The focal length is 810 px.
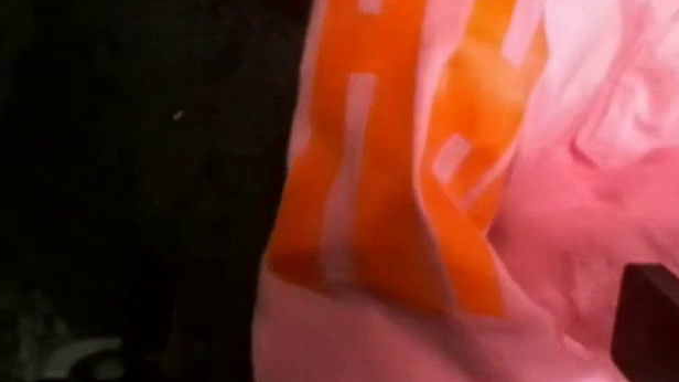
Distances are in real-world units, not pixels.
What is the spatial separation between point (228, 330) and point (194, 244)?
0.079 ft

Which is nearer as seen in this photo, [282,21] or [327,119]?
[327,119]

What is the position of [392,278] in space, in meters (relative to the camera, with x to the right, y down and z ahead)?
(0.010, 0.017, 0.156)

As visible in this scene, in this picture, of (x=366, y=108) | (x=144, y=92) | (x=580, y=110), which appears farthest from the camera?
(x=580, y=110)

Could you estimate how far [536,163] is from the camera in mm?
208

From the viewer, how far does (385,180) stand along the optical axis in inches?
6.04

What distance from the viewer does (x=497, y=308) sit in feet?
0.495

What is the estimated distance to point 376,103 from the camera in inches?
6.13

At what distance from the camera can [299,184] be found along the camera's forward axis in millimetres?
172

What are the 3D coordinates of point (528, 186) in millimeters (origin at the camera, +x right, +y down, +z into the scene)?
(43, -1, 193)

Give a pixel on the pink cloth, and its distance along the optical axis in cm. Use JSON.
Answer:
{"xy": [589, 197], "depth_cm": 18.1}

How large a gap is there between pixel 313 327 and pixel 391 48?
0.060 metres

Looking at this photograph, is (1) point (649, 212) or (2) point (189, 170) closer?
(1) point (649, 212)

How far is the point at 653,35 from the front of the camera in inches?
9.09

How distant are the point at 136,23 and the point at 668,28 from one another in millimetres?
144

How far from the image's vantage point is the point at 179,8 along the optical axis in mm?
202

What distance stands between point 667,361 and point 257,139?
4.22 inches

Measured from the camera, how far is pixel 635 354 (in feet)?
0.525
